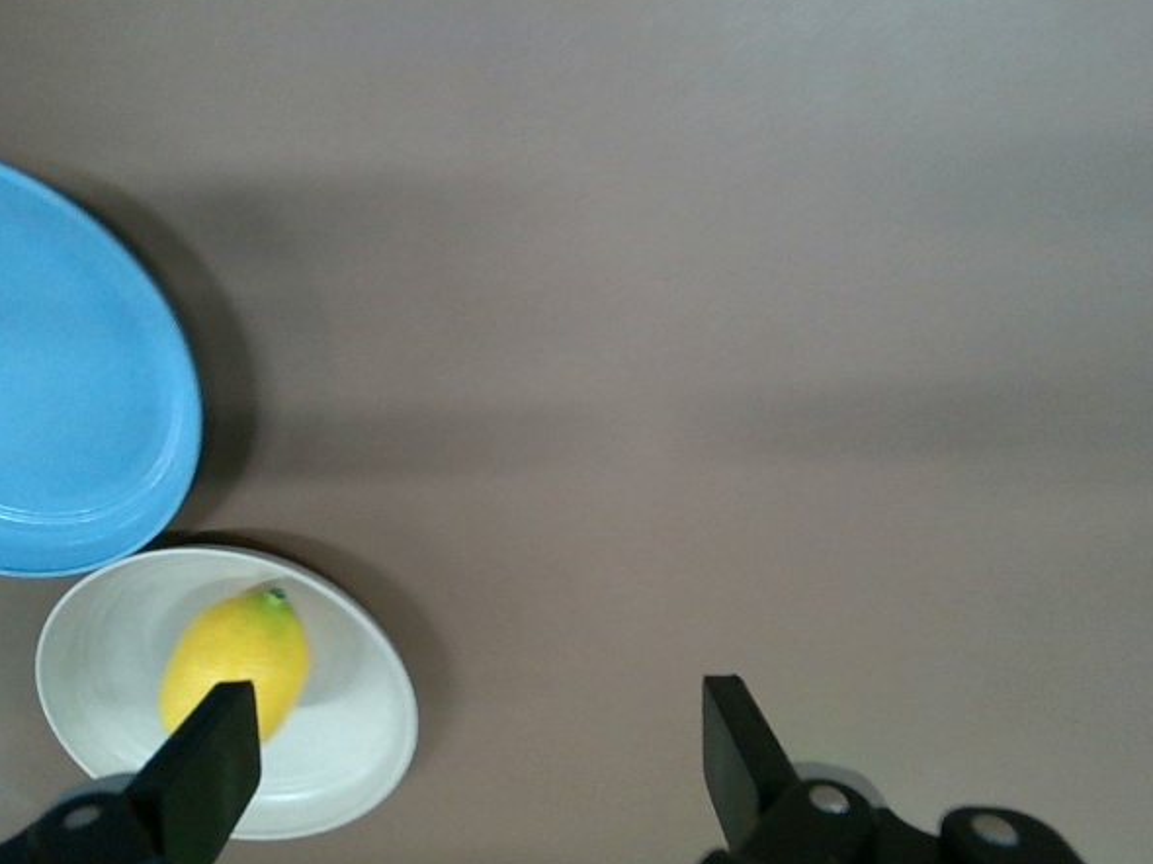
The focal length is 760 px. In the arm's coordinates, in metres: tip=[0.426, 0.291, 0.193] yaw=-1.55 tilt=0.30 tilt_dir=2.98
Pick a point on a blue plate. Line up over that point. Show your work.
Blue plate: at (51, 401)
Spot straight below the gripper: (526, 385)
Gap right in the picture ≈ -0.204 m
Gap up in the picture ≈ -0.004 m
Picture right, in the arm's axes = (cos(yaw), sin(yaw)) = (cos(-1.55), sin(-1.55)) = (0.021, -1.000)
Picture up, in the arm's axes = (-sin(yaw), cos(yaw)) = (1.000, 0.021)
Move = gap right × picture right + gap up × picture up = -0.204 × (0.021, -1.000) + (-0.004) × (1.000, 0.021) = (-0.008, 0.204) m
New position = tip + move = (0.426, 0.291) + (-0.008, 0.204) = (0.418, 0.495) m
Distance to move = √((-0.008)² + 0.204²) = 0.204 m
Lined up before moving (within 0.02 m)? 0.204 ≥ 0.02, so no
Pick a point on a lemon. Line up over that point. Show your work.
Lemon: at (251, 636)
Spot straight below the gripper: (526, 385)
Gap right in the picture ≈ -0.123 m
Gap up in the picture ≈ -0.107 m
Picture right, in the arm's axes = (cos(yaw), sin(yaw)) = (cos(-1.55), sin(-1.55)) = (0.021, -1.000)
Picture up, in the arm's axes = (-sin(yaw), cos(yaw)) = (1.000, 0.021)
Move = gap right × picture right + gap up × picture up = -0.123 × (0.021, -1.000) + (-0.107) × (1.000, 0.021) = (-0.110, 0.121) m
New position = tip + move = (0.426, 0.291) + (-0.110, 0.121) = (0.316, 0.412) m
Distance to move = √((-0.110)² + 0.121²) = 0.164 m
Lined up before moving (within 0.02 m)? 0.164 ≥ 0.02, so no
